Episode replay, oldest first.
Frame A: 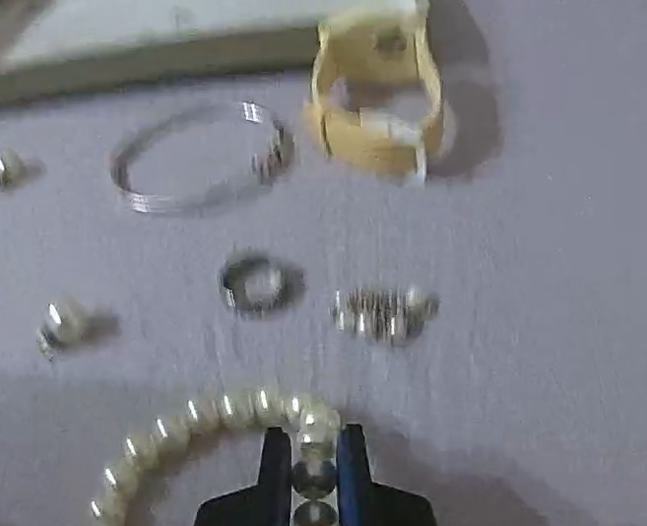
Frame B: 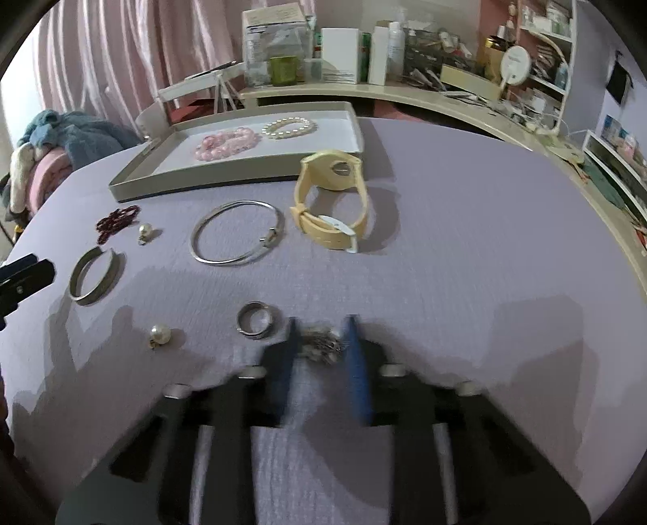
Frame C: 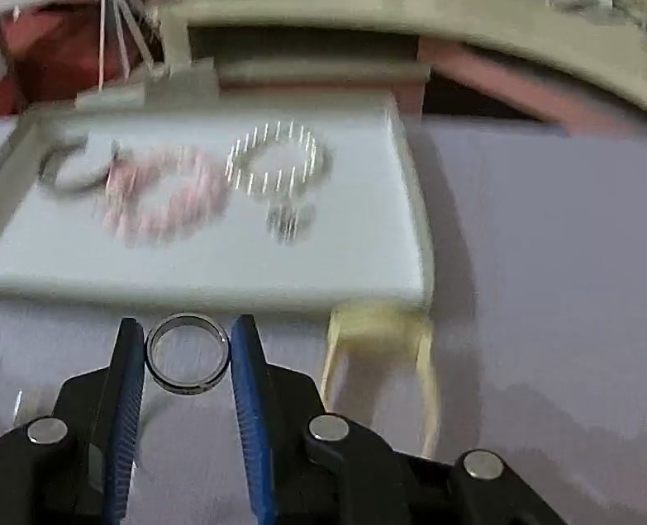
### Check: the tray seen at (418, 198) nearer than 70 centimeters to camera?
Yes.

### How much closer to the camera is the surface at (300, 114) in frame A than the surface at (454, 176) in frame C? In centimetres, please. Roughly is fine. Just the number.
9

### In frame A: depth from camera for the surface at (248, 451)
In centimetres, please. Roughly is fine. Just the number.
15

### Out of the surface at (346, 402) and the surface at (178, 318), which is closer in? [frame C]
surface at (178, 318)

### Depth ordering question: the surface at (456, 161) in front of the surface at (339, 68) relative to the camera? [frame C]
Yes.

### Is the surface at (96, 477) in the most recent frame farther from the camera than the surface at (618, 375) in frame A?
No.

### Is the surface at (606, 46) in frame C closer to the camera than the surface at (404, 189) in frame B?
No.

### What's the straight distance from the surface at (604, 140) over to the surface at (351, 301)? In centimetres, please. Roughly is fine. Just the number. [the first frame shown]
14

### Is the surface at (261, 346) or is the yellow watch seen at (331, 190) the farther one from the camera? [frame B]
yellow watch seen at (331, 190)

